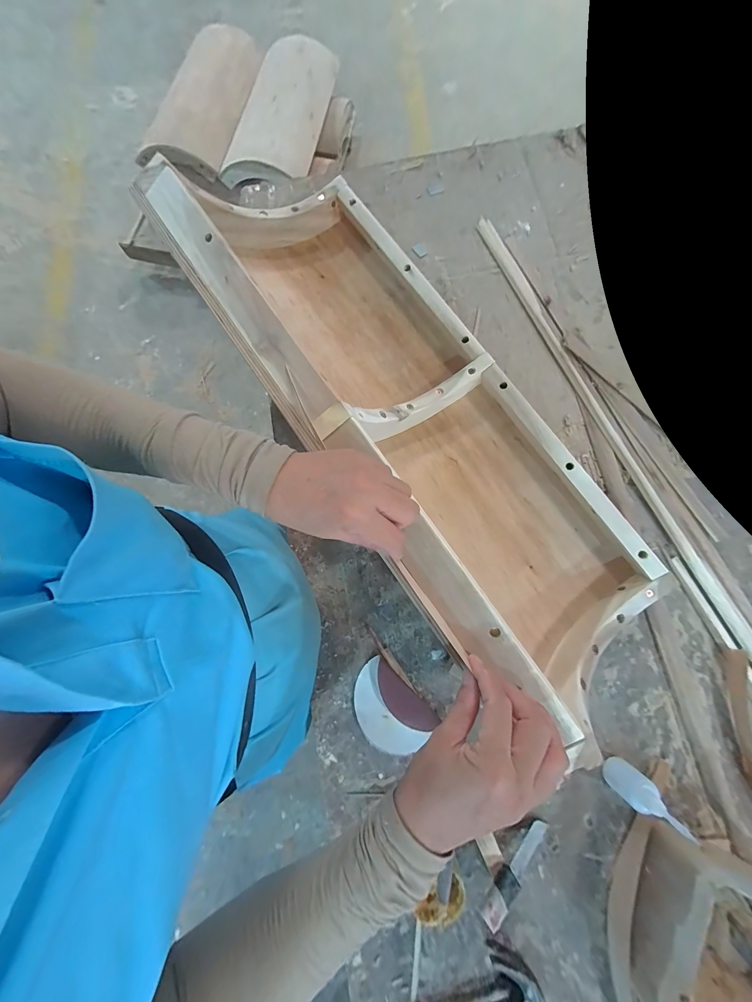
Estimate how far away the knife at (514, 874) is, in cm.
36.9
